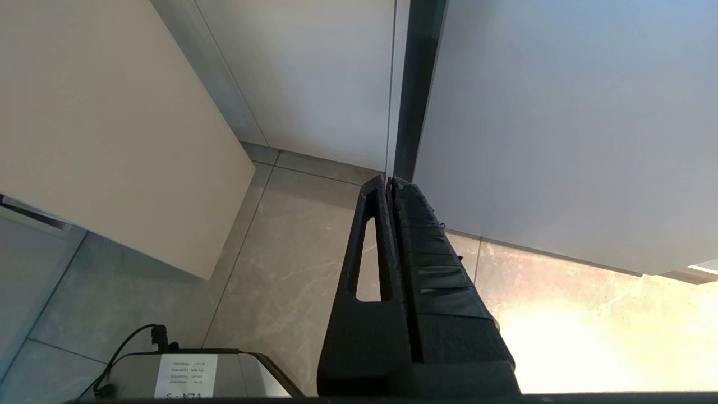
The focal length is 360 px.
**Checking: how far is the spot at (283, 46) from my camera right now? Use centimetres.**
Depth: 55.6cm.

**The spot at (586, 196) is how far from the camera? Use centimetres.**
It's 57.6cm away.

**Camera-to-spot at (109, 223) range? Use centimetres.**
Approximately 49.8cm.

